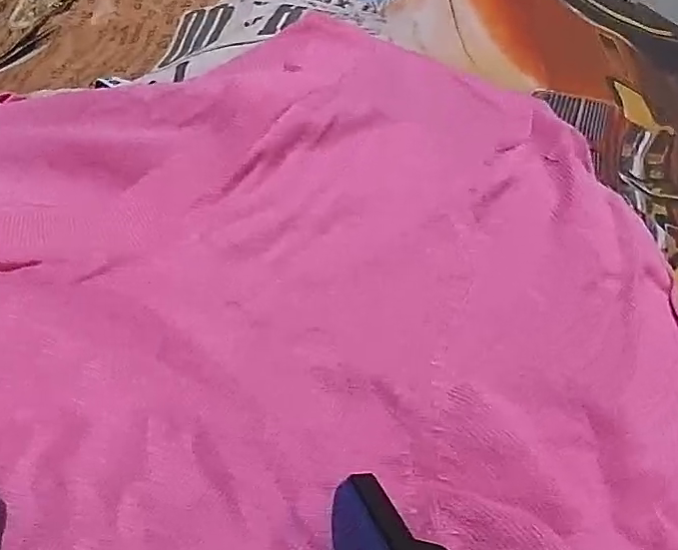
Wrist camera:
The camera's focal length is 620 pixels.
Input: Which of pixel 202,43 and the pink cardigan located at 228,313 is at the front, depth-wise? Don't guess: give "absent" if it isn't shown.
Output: The nearer one is the pink cardigan located at 228,313.
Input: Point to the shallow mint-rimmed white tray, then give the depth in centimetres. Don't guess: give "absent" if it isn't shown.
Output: absent
